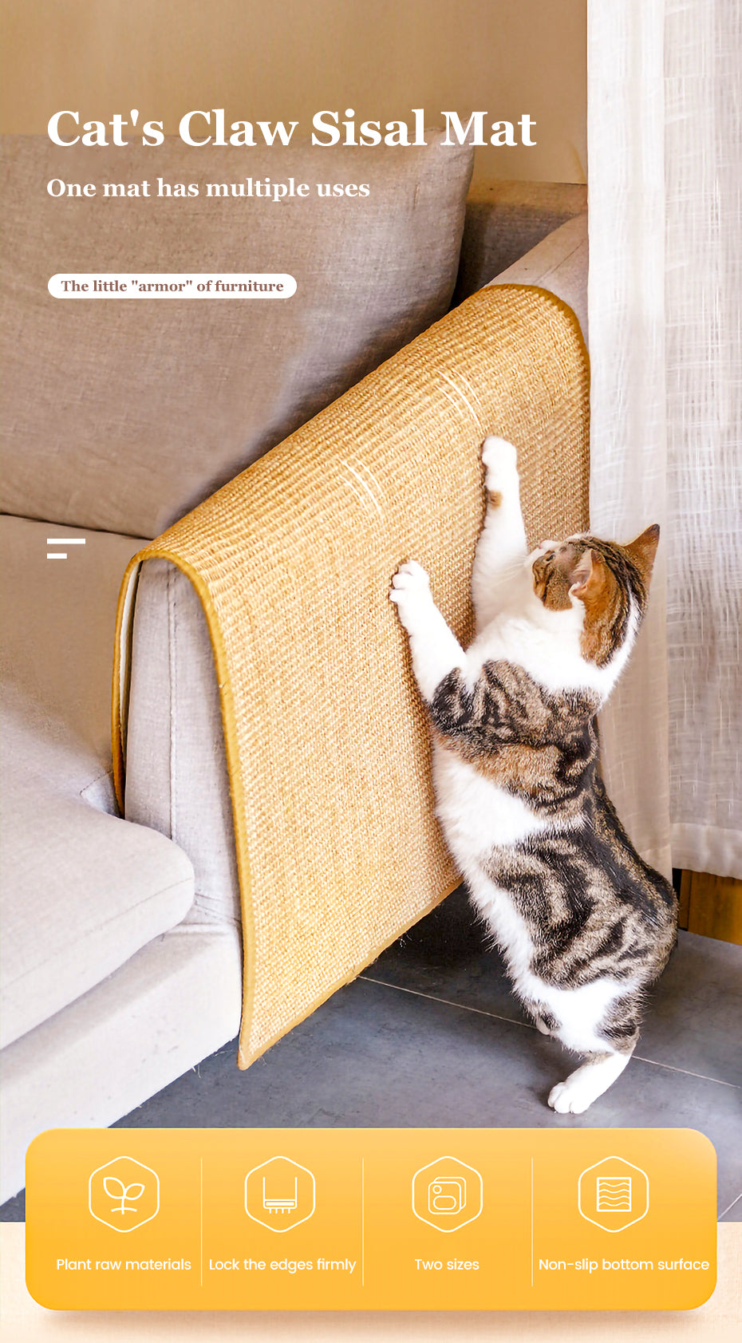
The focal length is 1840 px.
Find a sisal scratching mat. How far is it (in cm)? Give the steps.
Pixel: (350, 635)
Edges: (243, 1065), (479, 292)
Size in pixels = sqrt((479 - 243)**2 + (1065 - 292)**2) = 808 px
Physical size ~ 73.1 cm
Depth = focal length * physical size / size in pixels = 1840 * 73.1 / 808 = 166.5 cm
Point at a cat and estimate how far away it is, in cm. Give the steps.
Pixel: (546, 775)
Edges: (493, 436), (590, 1103)
Size in pixels = sqrt((590 - 493)**2 + (1103 - 436)**2) = 674 px
Physical size ~ 64.4 cm
Depth = focal length * physical size / size in pixels = 1840 * 64.4 / 674 = 175.8 cm
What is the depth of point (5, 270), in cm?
216.1
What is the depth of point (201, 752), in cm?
156.3
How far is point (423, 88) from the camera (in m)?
2.286
